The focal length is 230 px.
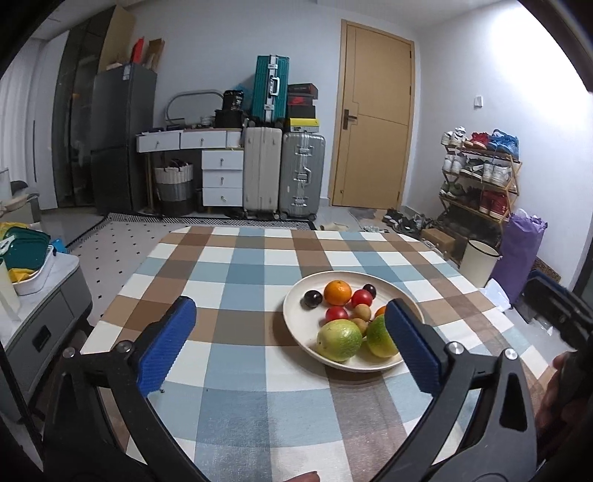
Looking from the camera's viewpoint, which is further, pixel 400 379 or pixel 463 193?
pixel 463 193

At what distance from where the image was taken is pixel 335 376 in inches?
8.36

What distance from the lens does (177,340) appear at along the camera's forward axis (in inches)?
3.26

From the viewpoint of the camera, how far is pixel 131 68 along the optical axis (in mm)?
1193

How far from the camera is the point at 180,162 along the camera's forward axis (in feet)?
5.972

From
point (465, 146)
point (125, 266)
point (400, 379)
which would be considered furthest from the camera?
point (465, 146)

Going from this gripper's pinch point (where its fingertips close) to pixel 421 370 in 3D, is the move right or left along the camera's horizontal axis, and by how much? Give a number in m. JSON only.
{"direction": "right", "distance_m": 0.050}

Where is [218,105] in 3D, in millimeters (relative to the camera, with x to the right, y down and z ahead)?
(-694, -1216, 1876)

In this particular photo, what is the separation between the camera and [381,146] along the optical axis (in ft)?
7.363

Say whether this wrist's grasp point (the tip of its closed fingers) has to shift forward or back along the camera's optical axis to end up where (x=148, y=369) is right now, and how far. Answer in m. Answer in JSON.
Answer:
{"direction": "back", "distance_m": 0.073}

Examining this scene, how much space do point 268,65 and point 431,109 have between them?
1734mm

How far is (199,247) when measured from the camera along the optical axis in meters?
0.461

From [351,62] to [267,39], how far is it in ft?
2.942

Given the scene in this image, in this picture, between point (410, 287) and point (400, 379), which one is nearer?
point (400, 379)

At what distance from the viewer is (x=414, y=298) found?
350 mm

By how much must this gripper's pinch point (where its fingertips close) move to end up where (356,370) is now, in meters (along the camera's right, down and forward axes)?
(0.069, 0.109, 0.067)

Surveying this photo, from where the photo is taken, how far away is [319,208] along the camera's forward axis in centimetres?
232.0

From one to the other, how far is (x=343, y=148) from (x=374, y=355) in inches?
89.62

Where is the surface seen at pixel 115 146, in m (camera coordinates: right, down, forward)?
(-1.524, -0.749, 1.455)

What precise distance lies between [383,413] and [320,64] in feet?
8.247

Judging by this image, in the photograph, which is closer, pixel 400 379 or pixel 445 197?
pixel 400 379

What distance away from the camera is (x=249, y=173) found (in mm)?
1769

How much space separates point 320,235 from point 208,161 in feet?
4.762

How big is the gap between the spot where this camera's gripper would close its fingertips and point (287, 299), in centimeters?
17.6

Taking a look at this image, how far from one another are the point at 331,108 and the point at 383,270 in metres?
2.096

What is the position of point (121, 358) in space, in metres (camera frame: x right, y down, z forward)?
(-0.058, 0.043, 0.053)

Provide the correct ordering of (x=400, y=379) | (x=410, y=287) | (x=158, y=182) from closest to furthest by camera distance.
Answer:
(x=400, y=379), (x=410, y=287), (x=158, y=182)
